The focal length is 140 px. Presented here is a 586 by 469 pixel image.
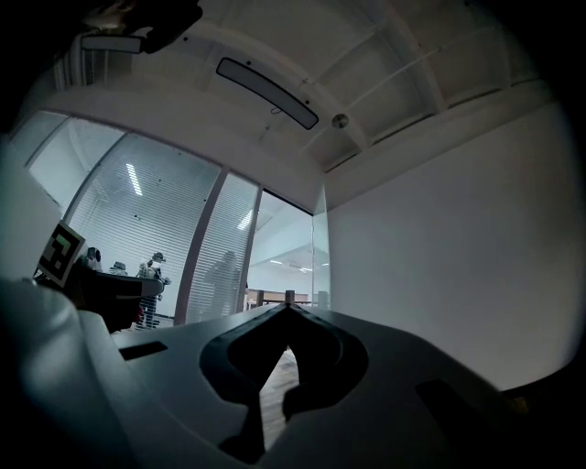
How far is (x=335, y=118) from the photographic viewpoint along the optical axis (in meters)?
1.20

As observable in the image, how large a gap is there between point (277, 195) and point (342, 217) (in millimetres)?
992

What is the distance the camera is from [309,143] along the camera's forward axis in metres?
1.62

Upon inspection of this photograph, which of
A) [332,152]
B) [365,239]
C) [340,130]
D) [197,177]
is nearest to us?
[197,177]

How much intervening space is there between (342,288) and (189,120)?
2.79 m

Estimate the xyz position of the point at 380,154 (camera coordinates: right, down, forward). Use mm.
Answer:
(1448, -1269, 1780)

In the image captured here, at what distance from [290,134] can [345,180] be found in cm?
127.3

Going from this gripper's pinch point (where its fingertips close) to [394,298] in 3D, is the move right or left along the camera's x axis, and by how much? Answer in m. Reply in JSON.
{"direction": "right", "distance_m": 1.053}

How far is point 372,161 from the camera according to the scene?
1880 mm

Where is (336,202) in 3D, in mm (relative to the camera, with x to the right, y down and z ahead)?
(787, -520, 2208)

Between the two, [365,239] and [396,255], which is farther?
[365,239]

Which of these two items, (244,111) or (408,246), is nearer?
(408,246)

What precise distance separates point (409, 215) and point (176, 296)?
2.22 meters

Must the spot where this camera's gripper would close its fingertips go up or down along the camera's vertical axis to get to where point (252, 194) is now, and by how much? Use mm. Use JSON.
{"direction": "up", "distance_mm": 478}

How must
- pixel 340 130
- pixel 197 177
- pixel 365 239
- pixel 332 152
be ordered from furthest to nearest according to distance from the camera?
pixel 332 152 > pixel 340 130 > pixel 365 239 > pixel 197 177

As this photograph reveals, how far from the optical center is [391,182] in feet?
4.75

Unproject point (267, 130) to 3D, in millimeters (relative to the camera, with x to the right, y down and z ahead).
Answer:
(-307, -1468, 1673)

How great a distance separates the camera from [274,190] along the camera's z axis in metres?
1.63

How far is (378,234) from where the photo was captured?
1.44m

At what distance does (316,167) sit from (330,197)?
0.75 meters

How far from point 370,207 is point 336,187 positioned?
0.90 m

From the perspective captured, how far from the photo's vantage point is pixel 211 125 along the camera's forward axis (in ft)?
4.29

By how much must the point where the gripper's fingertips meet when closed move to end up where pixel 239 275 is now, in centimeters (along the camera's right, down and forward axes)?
(-41.8, 29.8, 99.8)

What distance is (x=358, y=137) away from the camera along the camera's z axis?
187.7cm

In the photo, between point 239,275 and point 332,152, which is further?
point 332,152

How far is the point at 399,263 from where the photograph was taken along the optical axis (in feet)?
3.84

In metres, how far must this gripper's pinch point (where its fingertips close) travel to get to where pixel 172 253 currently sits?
1.10
